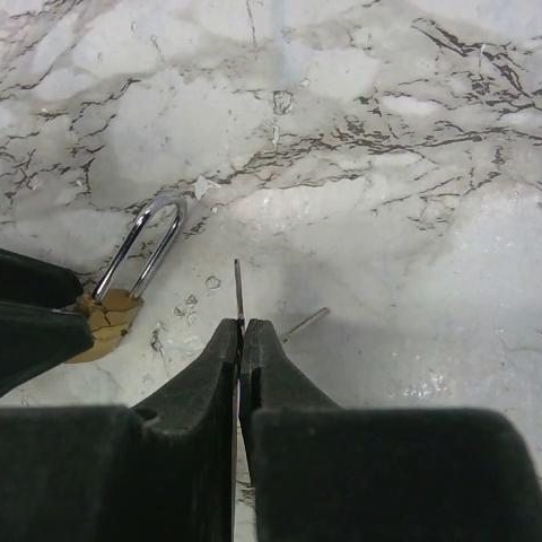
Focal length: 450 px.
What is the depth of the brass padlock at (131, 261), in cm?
18.5
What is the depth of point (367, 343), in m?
0.161
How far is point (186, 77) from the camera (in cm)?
17.0
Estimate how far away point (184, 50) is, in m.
0.169
